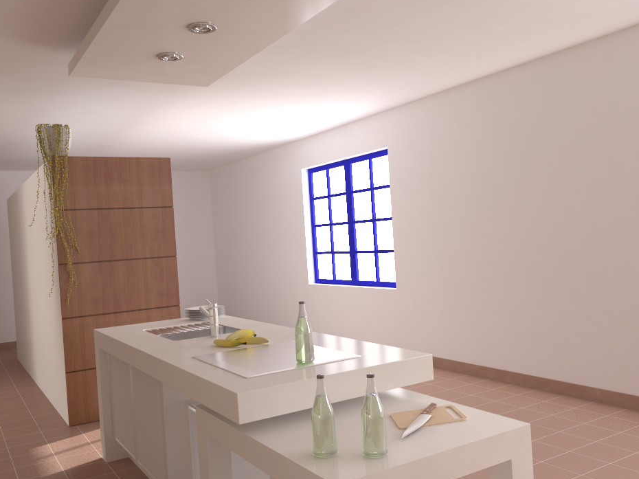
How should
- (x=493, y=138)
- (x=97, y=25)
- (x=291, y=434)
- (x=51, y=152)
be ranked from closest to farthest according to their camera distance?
(x=291, y=434) → (x=97, y=25) → (x=51, y=152) → (x=493, y=138)

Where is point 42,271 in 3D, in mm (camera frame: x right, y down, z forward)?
(-2364, 270, 5174)

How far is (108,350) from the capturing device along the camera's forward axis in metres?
3.43

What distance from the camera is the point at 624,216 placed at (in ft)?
13.3

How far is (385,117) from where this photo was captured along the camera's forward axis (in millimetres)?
6115

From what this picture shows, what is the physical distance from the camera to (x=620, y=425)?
12.4 ft

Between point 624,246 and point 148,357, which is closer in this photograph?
point 148,357

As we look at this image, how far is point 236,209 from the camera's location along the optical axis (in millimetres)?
9279

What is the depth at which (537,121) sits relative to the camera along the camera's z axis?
4596 millimetres

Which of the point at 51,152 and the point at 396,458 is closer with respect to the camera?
the point at 396,458

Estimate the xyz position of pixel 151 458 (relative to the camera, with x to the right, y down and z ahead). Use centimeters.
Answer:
(-82, 107, 297)

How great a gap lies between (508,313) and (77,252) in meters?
3.39

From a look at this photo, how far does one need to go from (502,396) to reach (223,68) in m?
3.08

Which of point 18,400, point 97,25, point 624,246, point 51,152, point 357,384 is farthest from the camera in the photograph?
point 18,400

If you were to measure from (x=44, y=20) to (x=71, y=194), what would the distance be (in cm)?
163

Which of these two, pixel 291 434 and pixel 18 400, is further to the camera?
pixel 18 400

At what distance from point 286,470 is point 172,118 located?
15.1 ft

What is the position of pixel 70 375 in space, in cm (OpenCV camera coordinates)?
(-184, 101, 447)

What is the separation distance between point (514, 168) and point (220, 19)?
2.77m

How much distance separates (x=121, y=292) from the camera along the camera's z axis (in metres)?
4.69

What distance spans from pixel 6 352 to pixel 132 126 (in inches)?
161

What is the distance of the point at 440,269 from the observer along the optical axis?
5574 mm

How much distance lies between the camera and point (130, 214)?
4745mm
